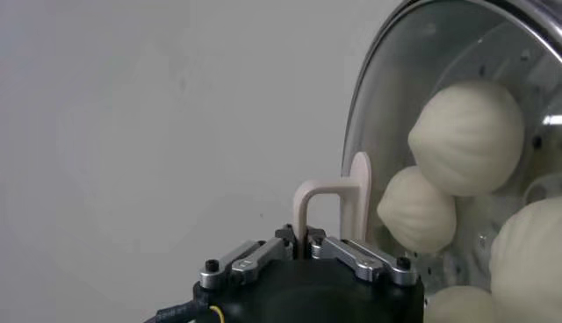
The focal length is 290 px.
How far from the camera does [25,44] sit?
493mm

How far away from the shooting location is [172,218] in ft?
1.730

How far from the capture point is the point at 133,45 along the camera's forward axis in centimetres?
49.2

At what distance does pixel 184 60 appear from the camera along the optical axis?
49.3 centimetres

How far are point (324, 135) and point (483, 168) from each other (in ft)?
1.131

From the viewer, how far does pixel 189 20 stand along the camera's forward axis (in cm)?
48.4

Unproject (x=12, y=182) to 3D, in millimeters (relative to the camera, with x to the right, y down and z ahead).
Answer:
(-487, 29, 521)

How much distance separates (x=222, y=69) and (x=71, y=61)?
10.35 inches

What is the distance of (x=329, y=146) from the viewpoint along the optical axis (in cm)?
50.9

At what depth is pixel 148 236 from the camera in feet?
1.744

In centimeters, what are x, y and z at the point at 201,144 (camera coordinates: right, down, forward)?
(-14.0, -3.9, 51.1)

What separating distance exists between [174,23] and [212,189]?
290mm

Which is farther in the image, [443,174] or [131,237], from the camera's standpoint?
[131,237]

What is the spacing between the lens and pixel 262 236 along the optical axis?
0.531 metres

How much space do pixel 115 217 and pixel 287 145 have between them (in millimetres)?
341

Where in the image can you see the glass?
(399, 80)

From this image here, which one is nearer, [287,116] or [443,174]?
[443,174]
